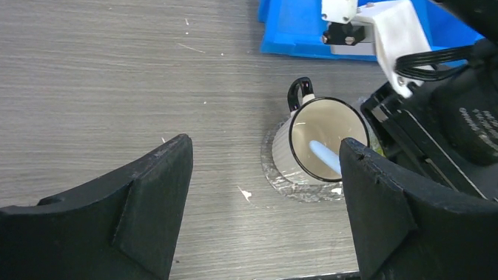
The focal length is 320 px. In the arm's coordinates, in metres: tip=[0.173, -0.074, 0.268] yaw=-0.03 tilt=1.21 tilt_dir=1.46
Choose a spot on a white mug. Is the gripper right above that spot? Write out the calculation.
White mug: pixel (323, 121)
Where the gripper would land: (221, 188)
Error right in the image ≈ 0.097 m
Error up in the image ≈ 0.063 m
Image right, in the arm's axes = (cos(yaw), sin(yaw)) = (cos(-0.03), sin(-0.03)) = (1.000, -0.030)
Image up, in the arm's axes = (-sin(yaw), cos(yaw)) = (0.030, 1.000)
Move = error right · image right + error up · image up = 0.097 · (1.000, -0.030) + 0.063 · (0.030, 1.000) = (0.099, 0.060) m
New position = tip + move = (0.173, -0.074) + (0.099, 0.060) = (0.272, -0.014) m
Length of the move = √(0.099² + 0.060²) = 0.116 m
Lined up (within 0.02 m)? 0.116 ≥ 0.02, so no
